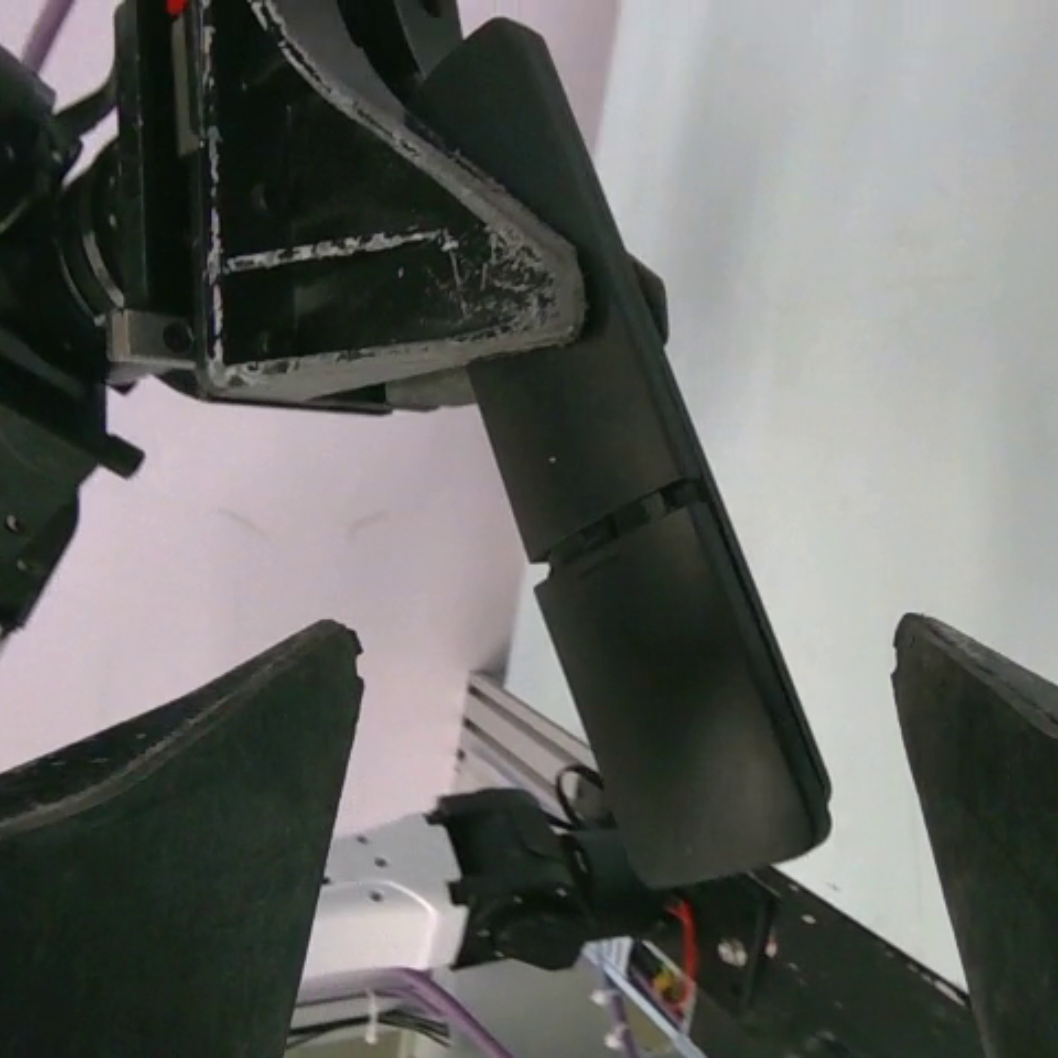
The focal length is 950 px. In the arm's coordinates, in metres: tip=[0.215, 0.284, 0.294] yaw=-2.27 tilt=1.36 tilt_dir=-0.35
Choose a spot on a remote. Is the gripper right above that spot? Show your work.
Remote: pixel (622, 497)
Spot straight below the gripper: (649, 644)
Error right in the picture ≈ 0.000 m
Error up in the picture ≈ 0.023 m
Picture right, in the arm's axes = (cos(yaw), sin(yaw)) = (cos(-2.27), sin(-2.27)) = (-0.644, -0.765)
Picture up, in the arm's axes = (-sin(yaw), cos(yaw)) = (0.765, -0.644)
Move = error right × picture right + error up × picture up = 0.000 × (-0.644, -0.765) + 0.023 × (0.765, -0.644) = (0.018, -0.015) m
Target = tip + move = (0.215, 0.284) + (0.018, -0.015) = (0.233, 0.269) m
Distance to move = √(0.018² + (-0.015)²) = 0.023 m
Lined up (within 0.02 m)? 0.023 ≥ 0.02, so no
